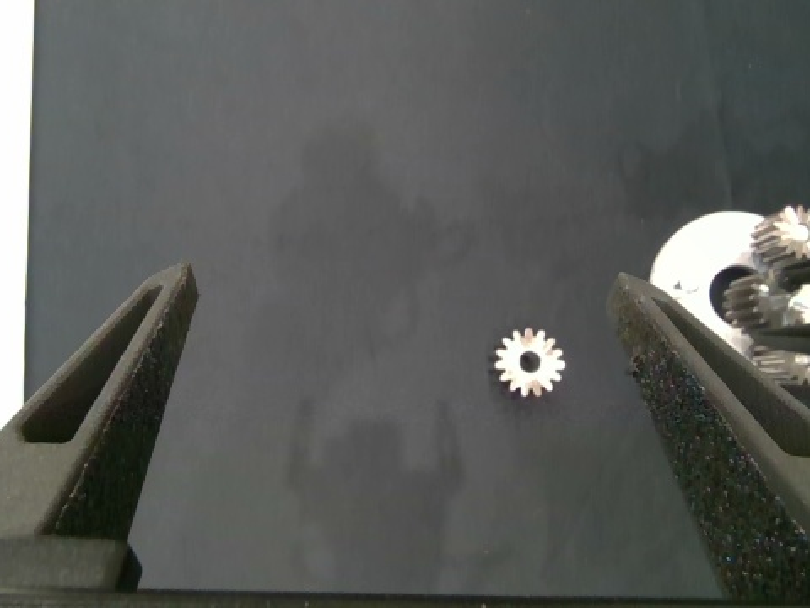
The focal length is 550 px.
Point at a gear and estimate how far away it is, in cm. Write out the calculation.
Position in the image: (529, 374)
Edges: (505, 338), (552, 384)
Apparent size = sqrt((552 - 505)^2 + (384 - 338)^2) = 66 px
Actual size ≈ 4.9 cm
Depth = focal length * actual size / apparent size = 550 * 4.9 / 66 = 40.8 cm
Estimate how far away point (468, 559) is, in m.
0.406
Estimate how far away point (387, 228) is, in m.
0.455
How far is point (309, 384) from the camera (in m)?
0.434
